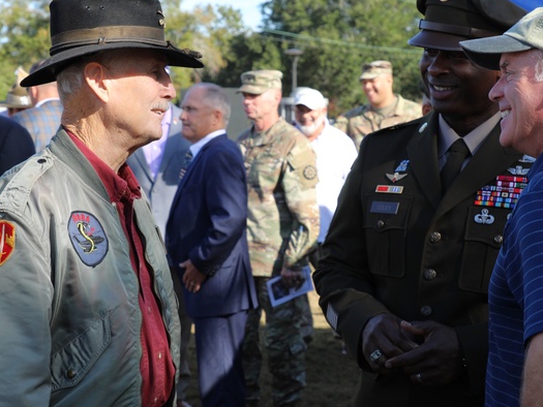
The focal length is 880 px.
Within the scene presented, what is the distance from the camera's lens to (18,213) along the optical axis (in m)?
1.89

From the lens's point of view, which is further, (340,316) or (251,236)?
(251,236)

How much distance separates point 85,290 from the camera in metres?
1.96

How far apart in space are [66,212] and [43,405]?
421mm

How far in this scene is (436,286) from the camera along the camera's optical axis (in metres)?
2.63

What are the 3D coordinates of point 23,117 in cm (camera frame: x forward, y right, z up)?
(626, -176, 61)

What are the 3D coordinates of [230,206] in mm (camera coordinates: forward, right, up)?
(5126, -241, -14)

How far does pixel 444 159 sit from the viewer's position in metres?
2.79

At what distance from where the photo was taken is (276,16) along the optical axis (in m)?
76.4

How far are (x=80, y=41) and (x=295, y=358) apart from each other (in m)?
4.19

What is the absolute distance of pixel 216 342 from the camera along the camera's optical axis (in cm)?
516

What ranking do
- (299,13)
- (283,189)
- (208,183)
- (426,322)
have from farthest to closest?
(299,13), (283,189), (208,183), (426,322)

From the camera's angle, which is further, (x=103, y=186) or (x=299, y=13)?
(x=299, y=13)

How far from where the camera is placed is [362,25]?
73599 millimetres

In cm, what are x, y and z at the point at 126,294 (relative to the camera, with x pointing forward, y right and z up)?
(204, -33, -21)

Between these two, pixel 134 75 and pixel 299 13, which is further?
pixel 299 13

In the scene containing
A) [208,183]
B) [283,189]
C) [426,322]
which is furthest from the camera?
[283,189]

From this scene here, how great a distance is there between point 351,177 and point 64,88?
3.74ft

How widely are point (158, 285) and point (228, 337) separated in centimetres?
295

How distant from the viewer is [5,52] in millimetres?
37605

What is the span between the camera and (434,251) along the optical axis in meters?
2.63

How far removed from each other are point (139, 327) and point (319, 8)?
74.0 metres

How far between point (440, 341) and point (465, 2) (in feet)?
3.52
